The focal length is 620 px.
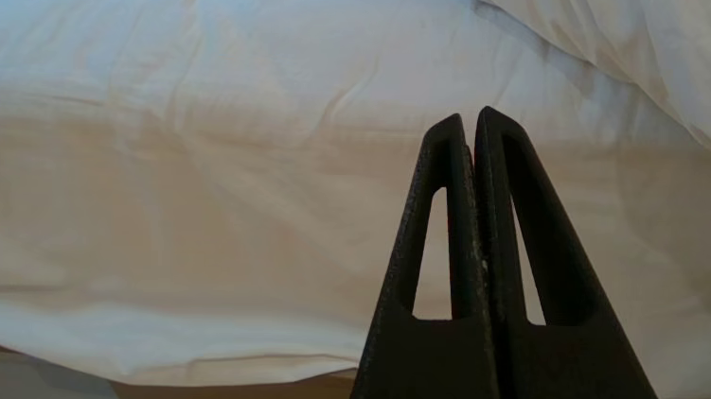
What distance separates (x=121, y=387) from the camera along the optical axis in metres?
0.782

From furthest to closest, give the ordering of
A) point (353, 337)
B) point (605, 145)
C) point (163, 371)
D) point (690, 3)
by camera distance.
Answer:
point (163, 371), point (353, 337), point (605, 145), point (690, 3)

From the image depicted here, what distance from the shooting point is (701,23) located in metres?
0.266

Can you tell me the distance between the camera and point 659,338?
16.62 inches

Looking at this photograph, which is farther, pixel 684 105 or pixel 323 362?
pixel 323 362

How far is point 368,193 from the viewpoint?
406mm

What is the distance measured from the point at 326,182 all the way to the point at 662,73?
21.4 centimetres

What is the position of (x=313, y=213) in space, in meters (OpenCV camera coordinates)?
(-0.027, 0.009, 0.426)

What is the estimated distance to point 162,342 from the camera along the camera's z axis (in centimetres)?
53.7

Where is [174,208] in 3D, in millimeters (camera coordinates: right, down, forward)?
(-129, 6, 464)

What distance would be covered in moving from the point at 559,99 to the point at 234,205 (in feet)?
0.760

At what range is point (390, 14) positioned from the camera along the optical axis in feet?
1.365

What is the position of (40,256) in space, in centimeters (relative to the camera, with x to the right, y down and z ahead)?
(-26.5, 4.8, 55.6)

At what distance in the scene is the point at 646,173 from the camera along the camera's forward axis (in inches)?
14.12

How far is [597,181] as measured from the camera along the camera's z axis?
0.369m

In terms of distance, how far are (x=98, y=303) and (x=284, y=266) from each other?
0.670ft

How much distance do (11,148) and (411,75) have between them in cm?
30.3

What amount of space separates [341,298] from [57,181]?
23.0 cm

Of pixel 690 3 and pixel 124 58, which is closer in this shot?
pixel 690 3

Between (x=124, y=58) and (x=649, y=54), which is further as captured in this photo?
(x=124, y=58)

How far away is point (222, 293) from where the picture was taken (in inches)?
20.06

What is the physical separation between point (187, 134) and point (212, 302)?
0.526 ft

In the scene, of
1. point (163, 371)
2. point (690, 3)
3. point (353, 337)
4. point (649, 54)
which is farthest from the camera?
point (163, 371)
